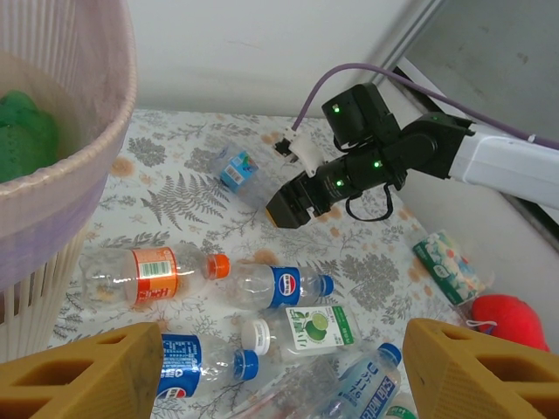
**Roughly how far is the blue-labelled bottle at pixel (279, 285) from pixel (24, 188) in the actual scene, in centimetres?**
36.0 centimetres

**Judging by depth only, is the lime-labelled bottle at pixel (313, 327) nearer to the viewer than the orange-capped bottle at pixel (148, 272)?**
No

**how much deeper in the frame is pixel (261, 76) than pixel (24, 188)
Measure in centimetres.**
66.5 centimetres

